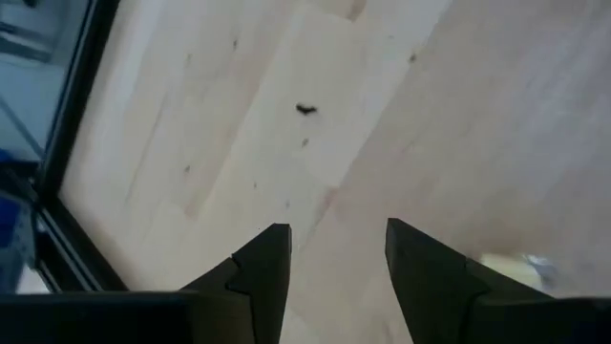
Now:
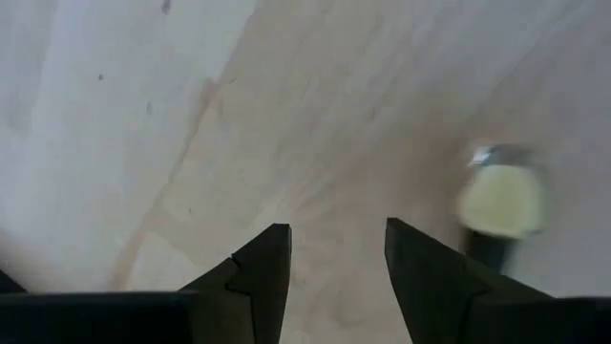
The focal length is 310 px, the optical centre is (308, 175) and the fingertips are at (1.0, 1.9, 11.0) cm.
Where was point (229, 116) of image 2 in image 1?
[343, 211]
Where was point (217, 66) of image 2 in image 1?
[337, 179]
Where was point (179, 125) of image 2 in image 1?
[305, 217]
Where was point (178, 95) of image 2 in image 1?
[307, 196]
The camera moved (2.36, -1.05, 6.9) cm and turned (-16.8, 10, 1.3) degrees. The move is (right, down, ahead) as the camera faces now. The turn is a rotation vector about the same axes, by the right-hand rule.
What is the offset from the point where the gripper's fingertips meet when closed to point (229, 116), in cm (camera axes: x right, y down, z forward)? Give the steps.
In image 1: (343, 211)
Lens distortion: small
Corrected for the turn = (343, 211) rotated by (16.8, -10, -1.3) degrees = (288, 119)
Parallax in x = 288 - 229 = 59 px
Pixels from centre = 288 - 308 = -20 px
Depth = (focal length * move right - pixels from centre * move ahead) / parallax = (310 * 2.36 - (-20) * 6.9) / 59 = (731.6 - (-138)) / 59 = 869.6 / 59 = 14.7 cm
Right of the camera = (x - centre x) * depth / focal length = (229 - 308) * 14.7 / 310 = -3.7 cm
Down from the camera = (y - centre y) * depth / focal length = (116 - 175) * 14.7 / 310 = -2.8 cm
From the fingertips = (right, down, depth) - fingertips = (-3.7, -2.8, 14.7) - (1.0, 1.9, 11.0) = (-4.7, -4.7, 3.7) cm
Between the fingers? no
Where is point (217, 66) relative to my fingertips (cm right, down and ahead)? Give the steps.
In image 1: (337, 179)
Lens distortion: small
Corrected for the turn = (337, 179) rotated by (16.8, -10, -1.3) degrees = (281, 86)
Parallax in x = 281 - 217 = 64 px
Pixels from centre = 281 - 308 = -27 px
Depth = (focal length * move right - pixels from centre * move ahead) / parallax = (310 * 2.36 - (-27) * 6.9) / 64 = (731.6 - (-186.3)) / 64 = 917.9 / 64 = 14.3 cm
Right of the camera = (x - centre x) * depth / focal length = (217 - 308) * 14.3 / 310 = -4.2 cm
Down from the camera = (y - centre y) * depth / focal length = (66 - 175) * 14.3 / 310 = -5.0 cm
From the fingertips = (right, down, depth) - fingertips = (-4.2, -5.0, 14.3) - (1.0, 1.9, 11.0) = (-5.2, -6.9, 3.3) cm
Between the fingers? no
